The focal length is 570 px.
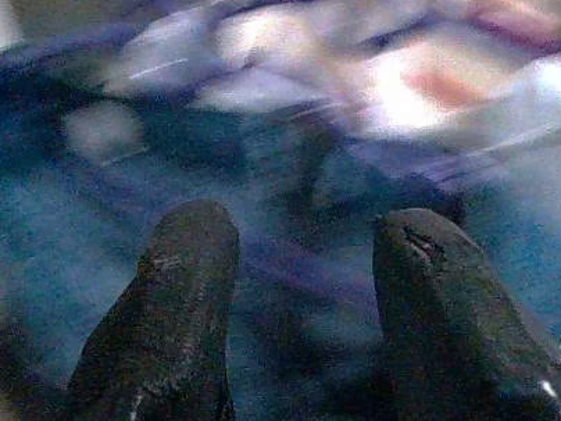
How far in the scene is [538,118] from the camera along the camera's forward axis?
166 mm

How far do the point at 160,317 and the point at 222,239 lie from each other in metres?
0.019

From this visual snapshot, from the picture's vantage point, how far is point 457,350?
0.066 m

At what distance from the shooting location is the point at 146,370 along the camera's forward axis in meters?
0.061

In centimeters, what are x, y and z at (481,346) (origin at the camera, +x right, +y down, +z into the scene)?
(2.3, 1.5, 6.4)

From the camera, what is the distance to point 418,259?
0.258 feet

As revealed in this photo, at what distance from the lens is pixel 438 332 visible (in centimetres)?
7.0

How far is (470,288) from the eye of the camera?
0.071 m

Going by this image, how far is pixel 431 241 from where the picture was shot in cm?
8.1

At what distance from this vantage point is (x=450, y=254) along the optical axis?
77 millimetres

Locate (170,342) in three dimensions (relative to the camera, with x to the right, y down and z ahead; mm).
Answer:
(-13, 15, 64)

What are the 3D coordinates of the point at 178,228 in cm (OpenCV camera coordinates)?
(-1.5, 0.3, 8.3)

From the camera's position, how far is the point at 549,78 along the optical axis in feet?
0.536
